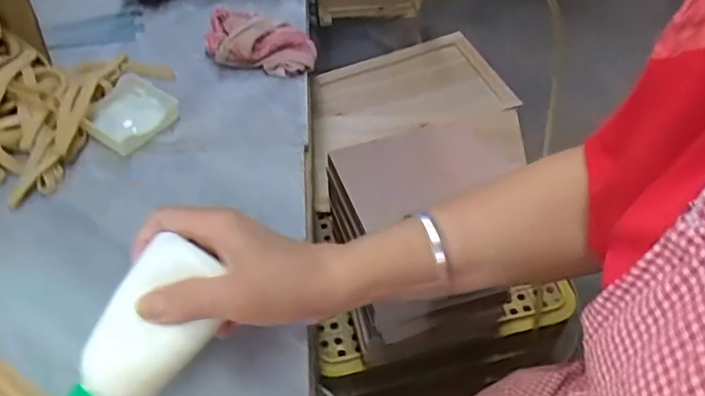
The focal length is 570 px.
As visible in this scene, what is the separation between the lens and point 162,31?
636 millimetres

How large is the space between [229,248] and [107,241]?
17.8 centimetres

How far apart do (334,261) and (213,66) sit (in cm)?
32.2

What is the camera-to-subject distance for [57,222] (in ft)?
1.58

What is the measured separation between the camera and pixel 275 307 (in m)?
0.34

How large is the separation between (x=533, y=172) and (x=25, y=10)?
0.50 metres

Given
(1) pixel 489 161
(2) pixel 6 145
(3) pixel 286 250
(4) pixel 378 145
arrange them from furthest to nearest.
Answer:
(1) pixel 489 161 → (4) pixel 378 145 → (2) pixel 6 145 → (3) pixel 286 250

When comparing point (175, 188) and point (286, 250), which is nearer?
point (286, 250)

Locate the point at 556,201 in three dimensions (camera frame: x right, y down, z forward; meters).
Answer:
(0.133, 0.002, 0.380)

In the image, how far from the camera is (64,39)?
2.030 ft

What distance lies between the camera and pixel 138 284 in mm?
335

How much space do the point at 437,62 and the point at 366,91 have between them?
0.524ft

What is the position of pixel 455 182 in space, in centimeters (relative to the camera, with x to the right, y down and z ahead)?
(19.0, -2.9, 107.3)

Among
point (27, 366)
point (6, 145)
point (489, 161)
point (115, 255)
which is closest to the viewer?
point (27, 366)

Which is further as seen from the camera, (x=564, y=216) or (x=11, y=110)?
(x=11, y=110)

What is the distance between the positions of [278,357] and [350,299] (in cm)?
6.8

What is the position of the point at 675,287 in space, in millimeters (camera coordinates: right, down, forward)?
(117, 33, 214)

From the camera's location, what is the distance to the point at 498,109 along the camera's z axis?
3.479ft

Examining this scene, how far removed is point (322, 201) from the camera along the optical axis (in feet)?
3.07

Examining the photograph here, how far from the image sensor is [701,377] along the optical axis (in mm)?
185

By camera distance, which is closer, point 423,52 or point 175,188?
point 175,188

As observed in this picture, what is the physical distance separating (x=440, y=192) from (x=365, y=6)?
0.42 metres

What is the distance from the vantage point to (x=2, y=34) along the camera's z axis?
55.7cm
